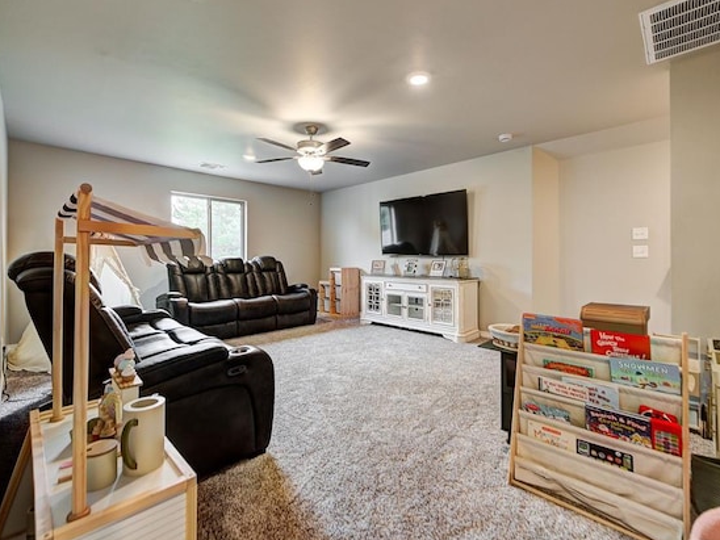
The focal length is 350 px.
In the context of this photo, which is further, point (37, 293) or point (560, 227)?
point (560, 227)

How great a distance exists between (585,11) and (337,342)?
12.4ft

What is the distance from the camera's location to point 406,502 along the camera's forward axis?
5.20ft

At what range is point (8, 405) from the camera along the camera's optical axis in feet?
8.78

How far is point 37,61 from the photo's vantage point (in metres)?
2.41

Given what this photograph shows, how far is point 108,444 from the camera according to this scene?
0.98 meters

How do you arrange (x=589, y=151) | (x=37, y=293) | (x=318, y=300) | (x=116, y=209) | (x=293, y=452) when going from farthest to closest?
(x=318, y=300)
(x=589, y=151)
(x=293, y=452)
(x=37, y=293)
(x=116, y=209)

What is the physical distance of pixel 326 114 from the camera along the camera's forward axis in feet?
10.8

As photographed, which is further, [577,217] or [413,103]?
[577,217]

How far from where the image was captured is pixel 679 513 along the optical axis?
1293 millimetres

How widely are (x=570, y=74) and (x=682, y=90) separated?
709 mm

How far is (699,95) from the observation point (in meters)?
2.29

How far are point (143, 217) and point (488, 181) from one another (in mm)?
4475

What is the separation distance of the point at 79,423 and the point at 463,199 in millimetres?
4742

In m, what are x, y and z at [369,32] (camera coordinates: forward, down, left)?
(2.08, -1.41, -0.06)

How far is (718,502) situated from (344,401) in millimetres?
1984

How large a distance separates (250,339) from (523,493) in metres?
3.78

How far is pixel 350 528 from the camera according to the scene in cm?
144

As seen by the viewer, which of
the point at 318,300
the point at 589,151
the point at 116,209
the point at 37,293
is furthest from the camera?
the point at 318,300

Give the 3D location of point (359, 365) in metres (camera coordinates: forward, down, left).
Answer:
(3.50, 0.94, 0.00)

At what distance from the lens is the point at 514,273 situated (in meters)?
4.49

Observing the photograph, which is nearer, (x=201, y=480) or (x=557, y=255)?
(x=201, y=480)

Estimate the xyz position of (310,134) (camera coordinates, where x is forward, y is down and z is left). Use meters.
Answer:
(3.74, -1.43, 0.52)
